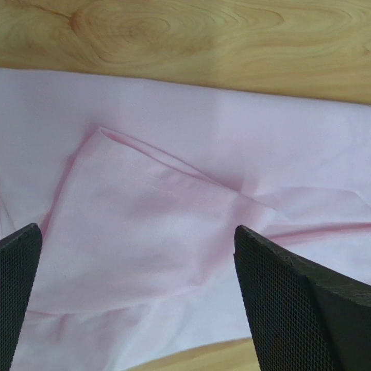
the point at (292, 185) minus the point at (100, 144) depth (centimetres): 8.6
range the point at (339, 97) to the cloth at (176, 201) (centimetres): 16.2
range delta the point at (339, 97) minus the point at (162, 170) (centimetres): 5.0
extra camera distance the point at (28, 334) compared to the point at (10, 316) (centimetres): 13.4
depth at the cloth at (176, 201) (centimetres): 25.9
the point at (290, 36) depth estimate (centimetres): 25.6
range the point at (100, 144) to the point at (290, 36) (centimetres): 16.0
